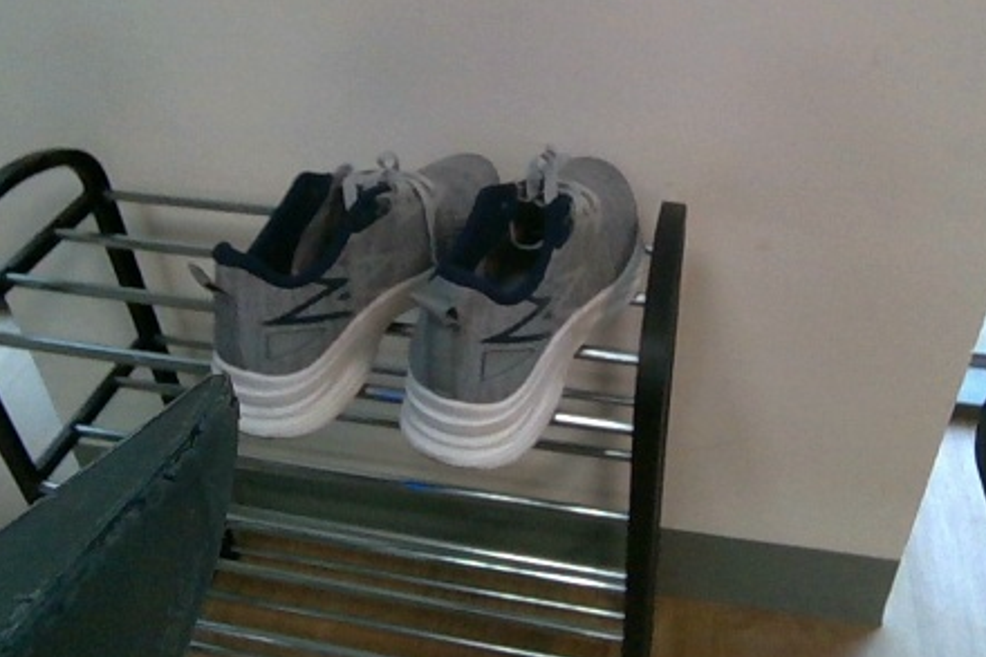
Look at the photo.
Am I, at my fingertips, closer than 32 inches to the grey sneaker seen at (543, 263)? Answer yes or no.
Yes.
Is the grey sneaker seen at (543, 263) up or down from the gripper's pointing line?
Down.
